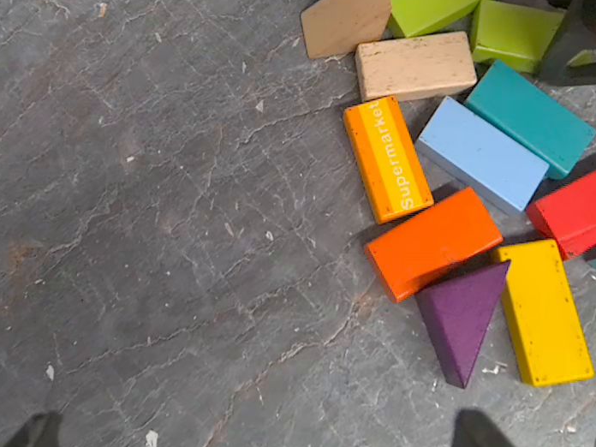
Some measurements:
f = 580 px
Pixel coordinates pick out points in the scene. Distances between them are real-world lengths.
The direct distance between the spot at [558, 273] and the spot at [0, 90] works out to 31.0 centimeters.
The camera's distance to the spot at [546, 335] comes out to 28.6 centimeters.
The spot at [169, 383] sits 29.1 centimeters from the camera.
